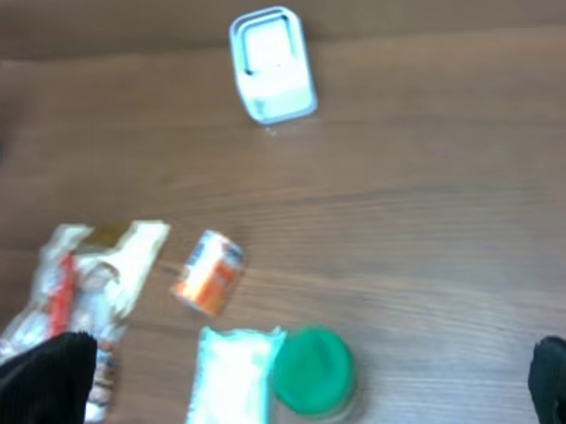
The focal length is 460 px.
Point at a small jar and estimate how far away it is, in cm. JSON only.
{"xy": [313, 369], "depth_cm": 34.9}
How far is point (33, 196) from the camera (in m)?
0.653
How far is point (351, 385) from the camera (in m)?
0.342
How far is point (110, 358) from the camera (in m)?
0.476
